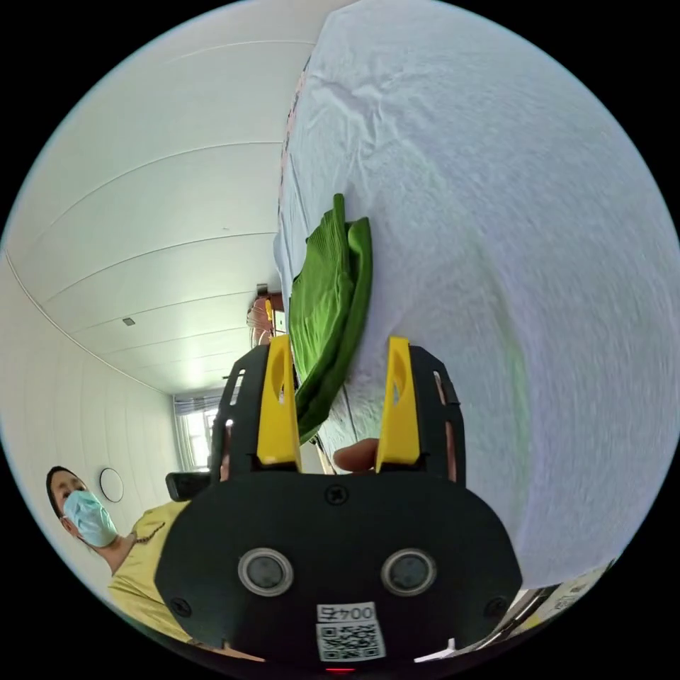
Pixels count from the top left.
how far away is the surface at <499, 252> from the surface at <177, 406>
496.1 cm.
Roughly how far is the surface at <179, 401> from the surface at <365, 241> in the actual scene?
481.0 cm.
distance camera the surface at <486, 211>
10.4 cm.
